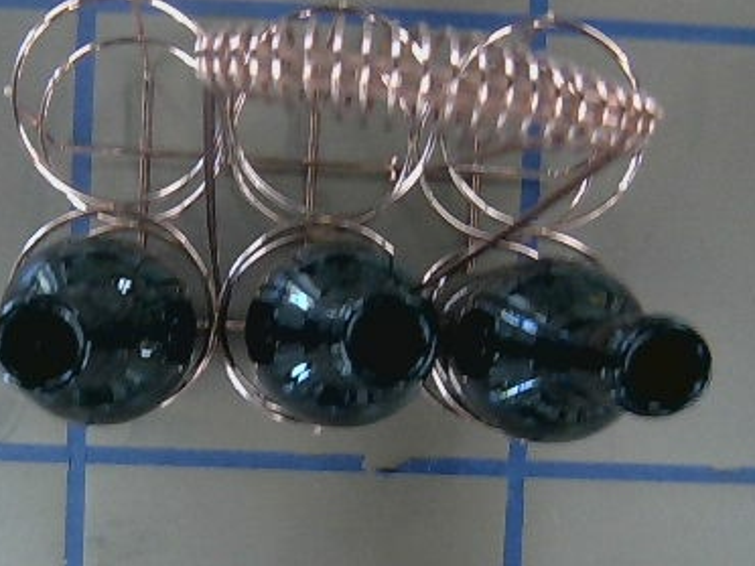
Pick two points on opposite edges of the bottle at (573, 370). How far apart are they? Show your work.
Real size ~ 6.6 cm
Opposite edges: (573, 260), (573, 439)
Apparent size = 439 - 260 = 179 px
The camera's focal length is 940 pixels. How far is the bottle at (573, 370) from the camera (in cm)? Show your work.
Depth = focal length * real size / apparent size = 940 * 6.6 / 179 = 34.7 cm
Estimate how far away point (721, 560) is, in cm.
51.9
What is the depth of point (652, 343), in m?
0.254
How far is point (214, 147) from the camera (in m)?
0.491
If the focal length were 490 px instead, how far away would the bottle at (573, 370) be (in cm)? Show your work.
Depth = focal length * real size / apparent size = 490 * 6.6 / 179 = 18.1 cm
